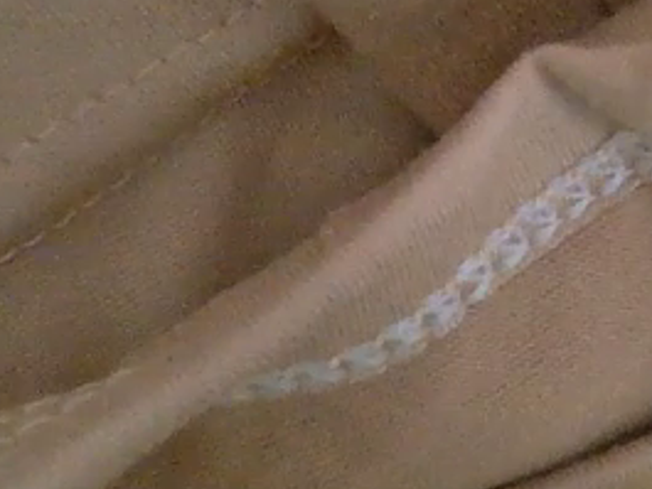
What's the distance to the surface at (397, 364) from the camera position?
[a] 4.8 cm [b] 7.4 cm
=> [b] 7.4 cm
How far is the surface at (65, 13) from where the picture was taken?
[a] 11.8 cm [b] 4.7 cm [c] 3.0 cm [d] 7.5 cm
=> [d] 7.5 cm
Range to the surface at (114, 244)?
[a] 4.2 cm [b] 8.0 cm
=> [b] 8.0 cm
